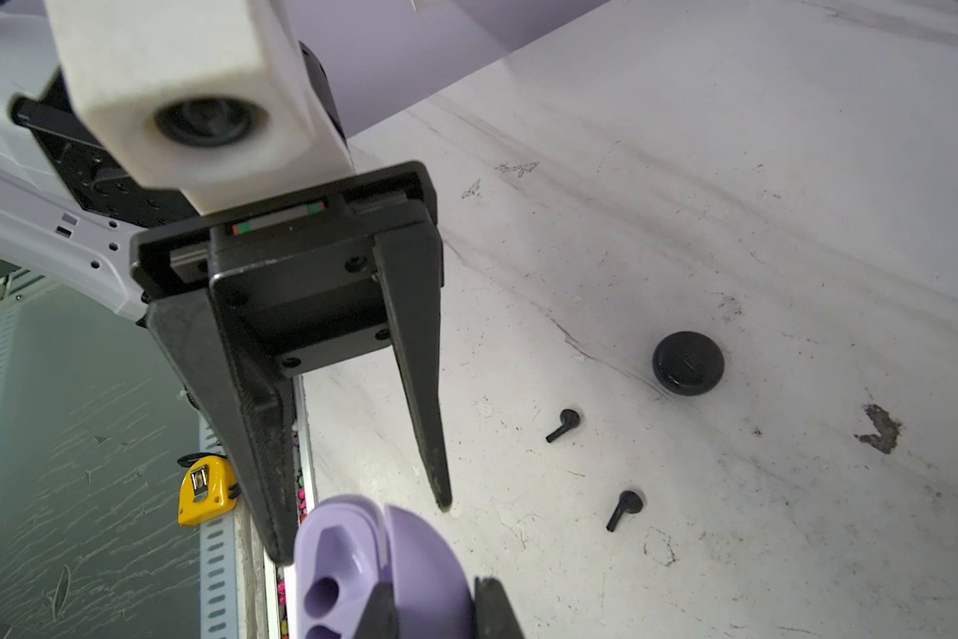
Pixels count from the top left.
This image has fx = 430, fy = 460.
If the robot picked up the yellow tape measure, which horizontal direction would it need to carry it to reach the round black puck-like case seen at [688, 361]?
right
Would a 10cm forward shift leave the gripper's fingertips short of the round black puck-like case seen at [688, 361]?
yes
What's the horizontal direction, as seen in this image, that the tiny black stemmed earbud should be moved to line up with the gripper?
left
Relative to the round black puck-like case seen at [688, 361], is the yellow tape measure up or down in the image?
down
